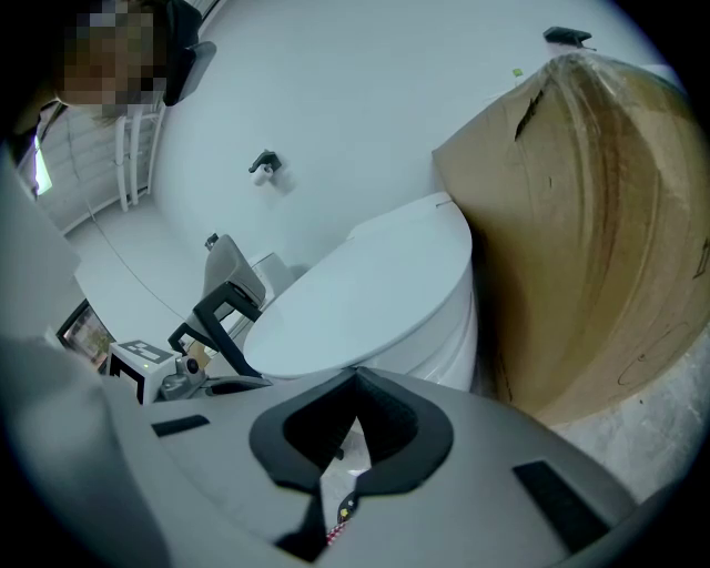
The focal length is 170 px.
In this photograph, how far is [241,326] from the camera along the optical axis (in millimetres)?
788

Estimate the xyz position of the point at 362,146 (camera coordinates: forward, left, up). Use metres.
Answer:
(0.655, -0.025, 0.655)

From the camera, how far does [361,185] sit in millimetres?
776

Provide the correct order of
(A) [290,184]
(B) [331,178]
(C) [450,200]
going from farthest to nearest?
(A) [290,184] > (B) [331,178] > (C) [450,200]

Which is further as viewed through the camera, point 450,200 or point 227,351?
point 450,200

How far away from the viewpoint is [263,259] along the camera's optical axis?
3.188ft

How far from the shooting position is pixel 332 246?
3.494 ft

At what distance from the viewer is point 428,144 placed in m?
0.57

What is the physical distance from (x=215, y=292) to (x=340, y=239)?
79.0 cm

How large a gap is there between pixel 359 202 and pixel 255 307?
72.0cm

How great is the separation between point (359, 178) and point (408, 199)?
10.44 inches

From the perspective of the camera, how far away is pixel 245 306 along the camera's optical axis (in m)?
0.38

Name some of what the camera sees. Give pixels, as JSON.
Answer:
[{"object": "big brown cardboard box", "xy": [599, 232]}]

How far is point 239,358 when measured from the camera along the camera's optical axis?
0.31m

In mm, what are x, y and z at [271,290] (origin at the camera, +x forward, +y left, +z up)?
(1009, 552, -27)

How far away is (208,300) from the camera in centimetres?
29.5

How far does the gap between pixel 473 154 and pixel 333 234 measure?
0.90m

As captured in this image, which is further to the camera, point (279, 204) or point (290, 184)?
point (279, 204)
